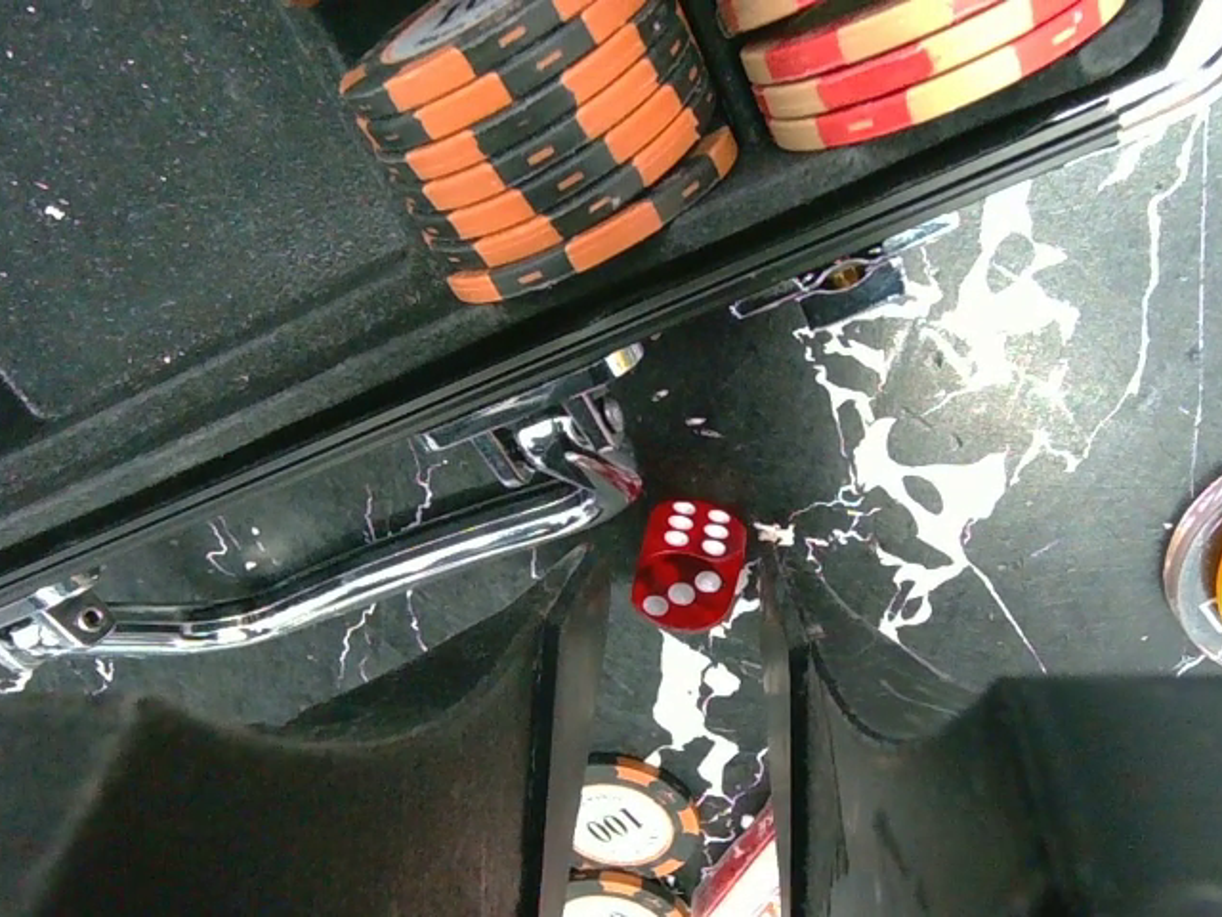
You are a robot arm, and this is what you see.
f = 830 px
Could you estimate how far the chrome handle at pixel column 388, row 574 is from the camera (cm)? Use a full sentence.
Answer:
The depth of the chrome handle at pixel column 388, row 574 is 15.6 centimeters.
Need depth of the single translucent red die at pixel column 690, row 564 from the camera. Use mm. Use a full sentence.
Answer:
The camera is separated from the single translucent red die at pixel column 690, row 564 by 150 millimeters.
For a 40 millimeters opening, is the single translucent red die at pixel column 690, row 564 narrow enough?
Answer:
Yes.
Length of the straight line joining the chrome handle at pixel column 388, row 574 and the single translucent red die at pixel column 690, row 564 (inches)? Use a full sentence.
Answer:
The chrome handle at pixel column 388, row 574 and the single translucent red die at pixel column 690, row 564 are 2.3 inches apart.
